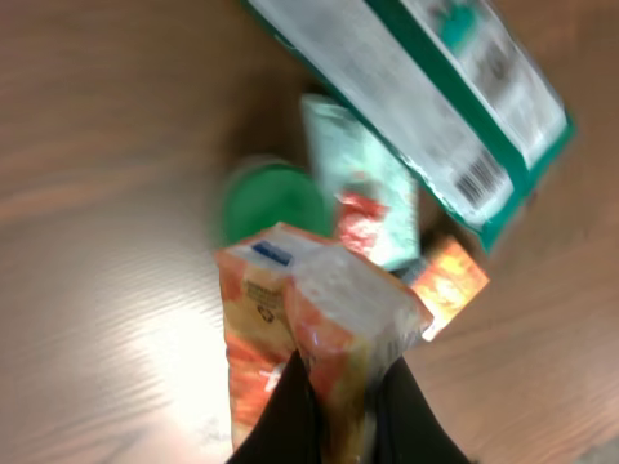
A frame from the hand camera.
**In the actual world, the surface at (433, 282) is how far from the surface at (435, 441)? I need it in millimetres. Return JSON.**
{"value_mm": 280}

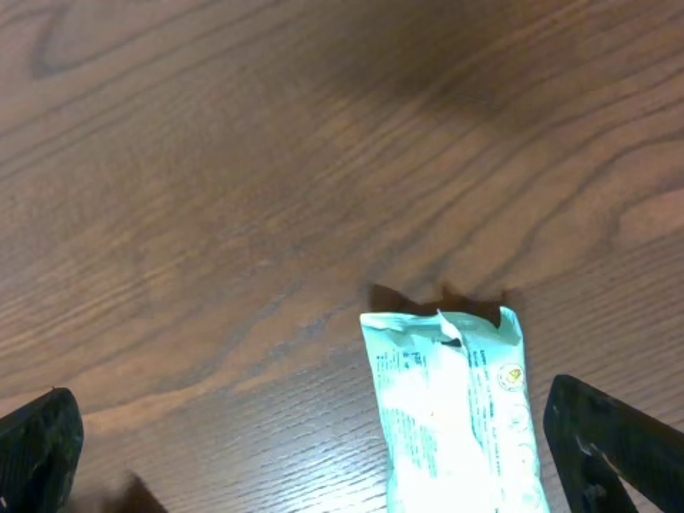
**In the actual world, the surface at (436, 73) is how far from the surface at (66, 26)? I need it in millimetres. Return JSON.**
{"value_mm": 250}

